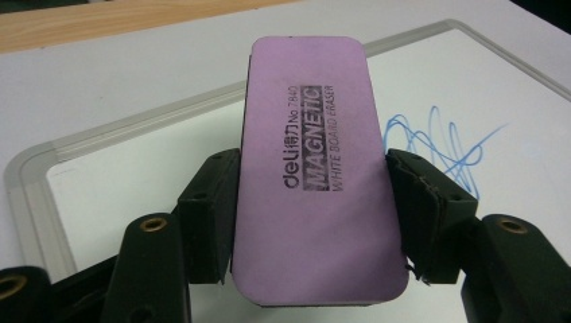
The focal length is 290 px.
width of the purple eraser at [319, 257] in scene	44 mm
